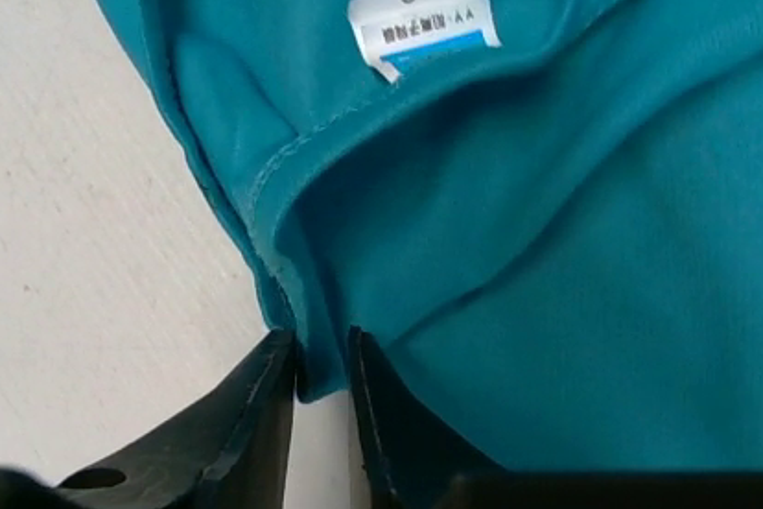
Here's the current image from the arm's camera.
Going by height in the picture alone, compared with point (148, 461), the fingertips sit higher.
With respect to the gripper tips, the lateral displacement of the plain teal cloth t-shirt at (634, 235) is 68 millimeters to the right.
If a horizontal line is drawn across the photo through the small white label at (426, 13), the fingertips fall below it.
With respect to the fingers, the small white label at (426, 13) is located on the right.
